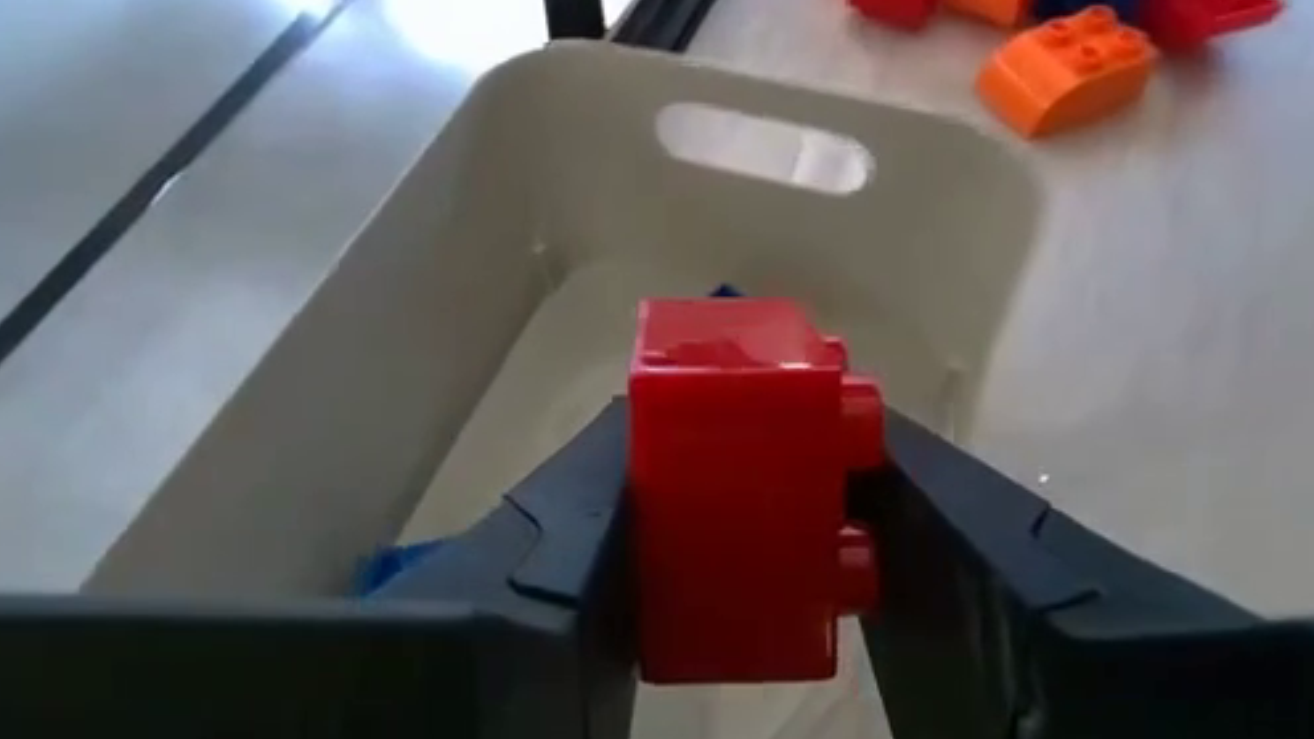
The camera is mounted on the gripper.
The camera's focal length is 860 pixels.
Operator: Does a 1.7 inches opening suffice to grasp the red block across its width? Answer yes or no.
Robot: yes
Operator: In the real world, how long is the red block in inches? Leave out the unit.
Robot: 1.7
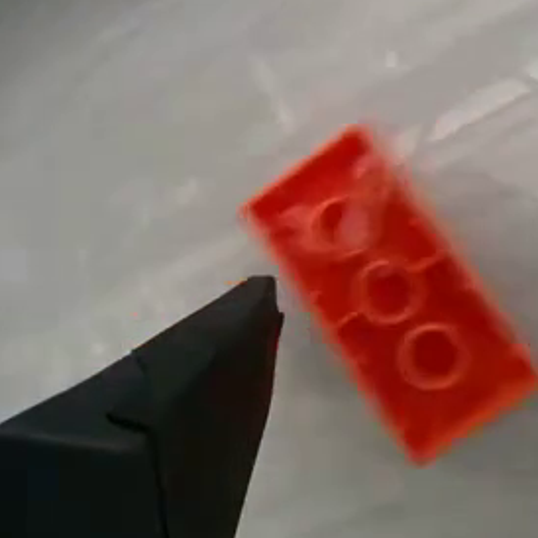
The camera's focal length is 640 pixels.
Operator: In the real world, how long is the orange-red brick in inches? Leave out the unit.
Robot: 2.5
